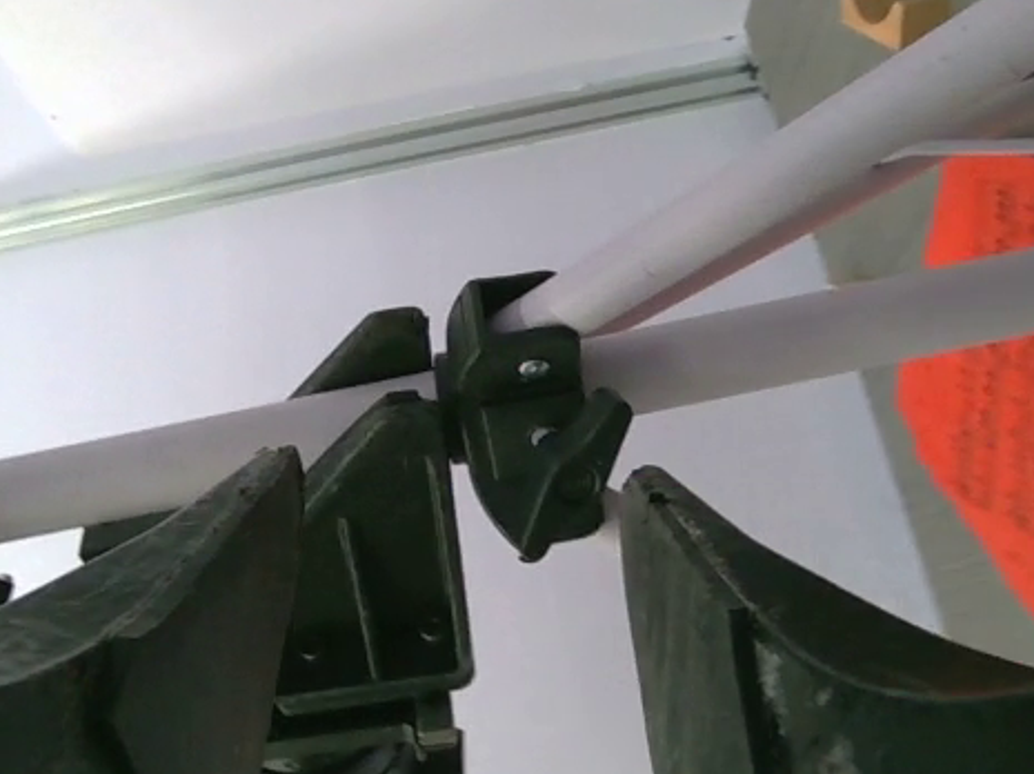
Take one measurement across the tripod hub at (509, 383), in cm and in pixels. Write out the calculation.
Physical size ≈ 5.2 cm
Edge pixels: (456, 298), (596, 523)
Apparent size = √((596 − 456)² + (523 − 298)²) = 265 px
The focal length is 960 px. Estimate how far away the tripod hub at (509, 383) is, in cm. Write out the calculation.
Distance = focal length × physical size ÷ apparent size = 960 × 5.2 ÷ 265 = 18.8 cm
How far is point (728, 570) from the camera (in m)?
0.100
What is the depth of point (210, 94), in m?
0.809
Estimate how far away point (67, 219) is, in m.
0.889
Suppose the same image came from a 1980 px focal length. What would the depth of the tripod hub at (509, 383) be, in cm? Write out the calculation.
Distance = focal length × physical size ÷ apparent size = 1980 × 5.2 ÷ 265 = 38.9 cm
